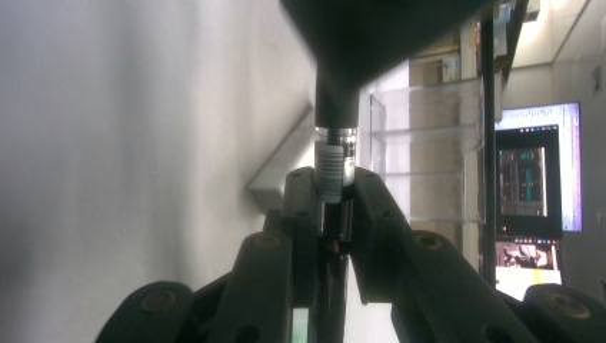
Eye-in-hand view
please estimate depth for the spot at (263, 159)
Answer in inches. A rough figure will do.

6 inches.

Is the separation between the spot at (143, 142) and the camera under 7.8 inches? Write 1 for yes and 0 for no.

1

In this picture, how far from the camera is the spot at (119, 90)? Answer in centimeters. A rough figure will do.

10 centimeters.

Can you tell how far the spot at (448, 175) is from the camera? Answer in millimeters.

268 millimeters.

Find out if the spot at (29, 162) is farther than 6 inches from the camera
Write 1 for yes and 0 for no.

0

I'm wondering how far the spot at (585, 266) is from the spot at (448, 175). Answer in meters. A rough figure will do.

3.41 meters.

